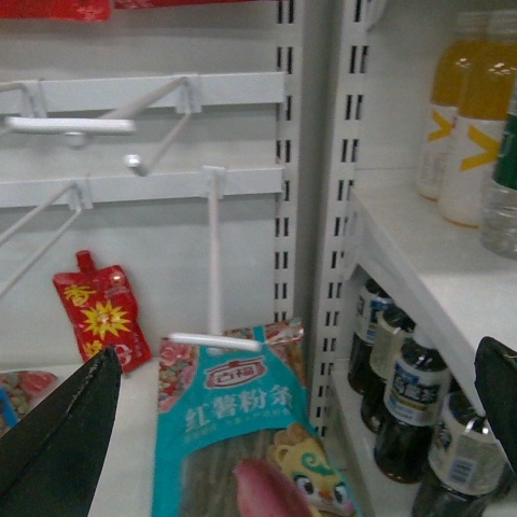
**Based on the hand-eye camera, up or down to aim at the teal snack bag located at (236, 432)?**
down

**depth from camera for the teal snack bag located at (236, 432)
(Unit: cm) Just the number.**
45.4

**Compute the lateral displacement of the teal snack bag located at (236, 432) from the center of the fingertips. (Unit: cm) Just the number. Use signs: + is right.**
-2.8

